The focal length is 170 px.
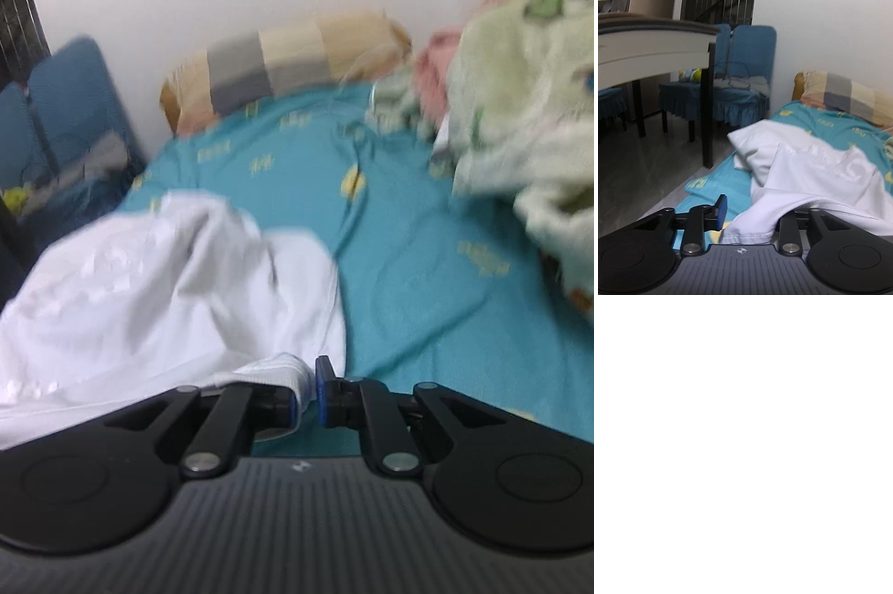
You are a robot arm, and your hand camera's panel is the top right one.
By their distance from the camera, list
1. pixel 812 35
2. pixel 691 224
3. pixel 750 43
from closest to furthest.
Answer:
pixel 691 224
pixel 812 35
pixel 750 43

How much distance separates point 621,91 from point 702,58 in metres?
1.114

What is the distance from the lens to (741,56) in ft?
4.091

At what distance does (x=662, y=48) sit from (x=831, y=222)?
0.619 metres

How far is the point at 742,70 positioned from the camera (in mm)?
1284

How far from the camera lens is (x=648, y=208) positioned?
72.6 centimetres

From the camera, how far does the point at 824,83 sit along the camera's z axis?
0.952 m

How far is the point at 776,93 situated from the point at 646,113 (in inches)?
51.42

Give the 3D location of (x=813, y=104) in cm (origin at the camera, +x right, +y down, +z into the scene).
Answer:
(39.6, -25.6, 92.2)

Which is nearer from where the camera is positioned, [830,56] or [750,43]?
[830,56]

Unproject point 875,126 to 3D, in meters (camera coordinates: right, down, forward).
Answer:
(0.776, -0.141, 0.790)

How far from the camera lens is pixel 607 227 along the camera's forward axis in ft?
1.824

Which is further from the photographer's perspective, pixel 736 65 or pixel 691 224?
pixel 736 65

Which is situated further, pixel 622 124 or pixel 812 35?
pixel 622 124

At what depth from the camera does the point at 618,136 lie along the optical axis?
4.516 feet

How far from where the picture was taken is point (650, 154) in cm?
115.1

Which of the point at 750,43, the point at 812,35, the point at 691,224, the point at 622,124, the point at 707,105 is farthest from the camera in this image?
the point at 622,124

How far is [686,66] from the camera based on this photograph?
586mm

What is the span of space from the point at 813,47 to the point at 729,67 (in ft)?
2.288

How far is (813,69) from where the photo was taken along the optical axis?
110.5cm

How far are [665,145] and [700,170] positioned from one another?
0.465 metres

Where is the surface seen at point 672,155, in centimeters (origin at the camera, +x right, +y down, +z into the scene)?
(-53.3, 5.2, 115.4)

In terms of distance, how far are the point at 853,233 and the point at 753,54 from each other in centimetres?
140.1
